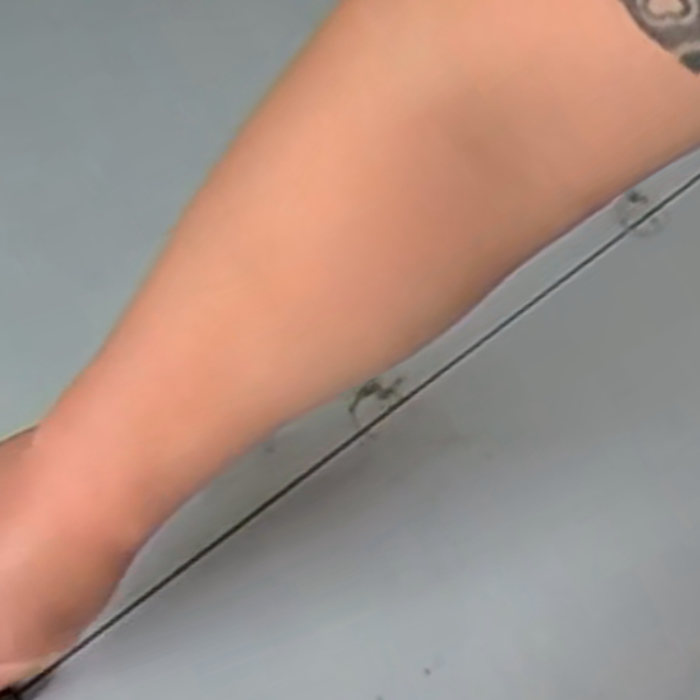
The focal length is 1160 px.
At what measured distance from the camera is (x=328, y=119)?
0.305 m

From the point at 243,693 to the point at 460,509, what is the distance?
0.486 ft

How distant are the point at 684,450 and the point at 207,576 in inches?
10.45

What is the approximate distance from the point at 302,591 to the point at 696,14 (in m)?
0.425

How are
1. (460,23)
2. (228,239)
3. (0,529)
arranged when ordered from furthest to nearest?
1. (0,529)
2. (228,239)
3. (460,23)

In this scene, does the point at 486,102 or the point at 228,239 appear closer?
the point at 486,102

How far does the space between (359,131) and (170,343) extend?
11.3 centimetres

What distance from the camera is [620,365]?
656 mm

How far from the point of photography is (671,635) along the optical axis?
0.577m

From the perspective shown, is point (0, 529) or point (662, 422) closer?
point (0, 529)

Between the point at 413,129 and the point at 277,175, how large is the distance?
5.0cm

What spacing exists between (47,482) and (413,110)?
0.712 ft

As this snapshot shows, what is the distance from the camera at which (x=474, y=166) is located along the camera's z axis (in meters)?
0.293

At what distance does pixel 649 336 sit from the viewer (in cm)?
65.8

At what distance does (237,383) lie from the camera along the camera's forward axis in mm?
366

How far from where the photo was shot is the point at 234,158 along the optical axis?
1.140ft

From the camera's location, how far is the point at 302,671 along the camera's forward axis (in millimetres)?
574

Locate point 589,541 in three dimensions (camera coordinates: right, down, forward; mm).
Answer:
(127, 101, 614)

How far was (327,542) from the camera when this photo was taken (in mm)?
619

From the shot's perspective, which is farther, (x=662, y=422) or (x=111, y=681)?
(x=662, y=422)

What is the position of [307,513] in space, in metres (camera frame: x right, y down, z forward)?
(-0.022, 0.087, 0.628)

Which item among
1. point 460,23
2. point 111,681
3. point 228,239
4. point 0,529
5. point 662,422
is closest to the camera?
point 460,23

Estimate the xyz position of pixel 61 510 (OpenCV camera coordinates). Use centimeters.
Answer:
(-10.3, 5.7, 43.0)
